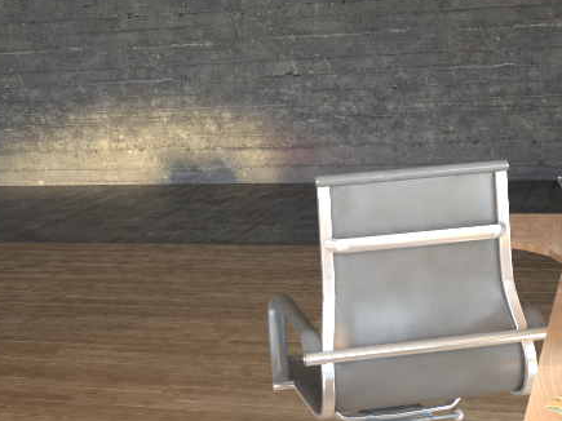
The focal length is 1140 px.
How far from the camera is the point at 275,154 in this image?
32.8ft

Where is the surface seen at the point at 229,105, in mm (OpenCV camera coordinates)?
(-455, -927, 10049)

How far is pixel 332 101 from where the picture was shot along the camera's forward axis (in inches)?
385

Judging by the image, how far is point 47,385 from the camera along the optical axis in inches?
177

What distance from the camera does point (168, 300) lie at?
574cm

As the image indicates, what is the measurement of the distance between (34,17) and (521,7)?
4439 mm

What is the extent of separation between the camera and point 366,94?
9.68m

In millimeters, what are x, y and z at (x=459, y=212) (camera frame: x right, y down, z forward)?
(397, 1, 2607)

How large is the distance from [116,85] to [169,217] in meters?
2.21

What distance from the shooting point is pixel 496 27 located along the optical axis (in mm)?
9267

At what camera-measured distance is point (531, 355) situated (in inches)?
104

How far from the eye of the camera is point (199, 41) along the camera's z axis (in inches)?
395

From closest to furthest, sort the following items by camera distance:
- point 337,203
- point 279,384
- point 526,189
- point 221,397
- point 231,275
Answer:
point 337,203 < point 279,384 < point 221,397 < point 231,275 < point 526,189

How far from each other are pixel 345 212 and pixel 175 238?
5.29 m

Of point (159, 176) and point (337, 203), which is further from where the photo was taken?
point (159, 176)

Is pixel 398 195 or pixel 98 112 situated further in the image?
pixel 98 112

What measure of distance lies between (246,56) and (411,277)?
295 inches

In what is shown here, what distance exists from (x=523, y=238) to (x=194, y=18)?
23.8ft

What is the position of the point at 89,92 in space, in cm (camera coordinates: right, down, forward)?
(-176, -108, 1042)

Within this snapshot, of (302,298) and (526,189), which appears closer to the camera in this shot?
(302,298)

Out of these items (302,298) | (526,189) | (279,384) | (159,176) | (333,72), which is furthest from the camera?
(159,176)

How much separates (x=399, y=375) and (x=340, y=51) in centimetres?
730

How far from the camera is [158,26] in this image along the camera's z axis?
10.1m
